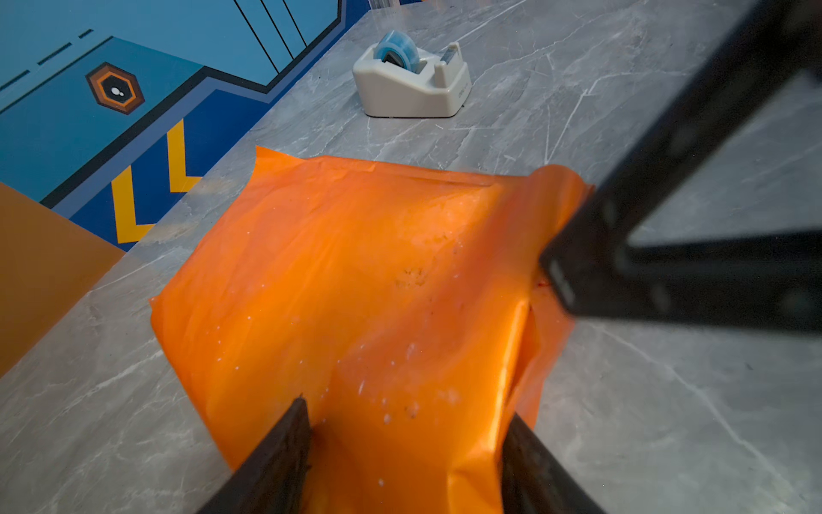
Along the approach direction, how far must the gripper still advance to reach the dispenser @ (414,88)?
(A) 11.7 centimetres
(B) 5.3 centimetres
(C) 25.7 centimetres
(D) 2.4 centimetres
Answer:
C
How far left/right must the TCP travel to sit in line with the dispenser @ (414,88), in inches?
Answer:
right: 0.5 inches
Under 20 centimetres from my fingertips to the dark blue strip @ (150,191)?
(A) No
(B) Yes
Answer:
A
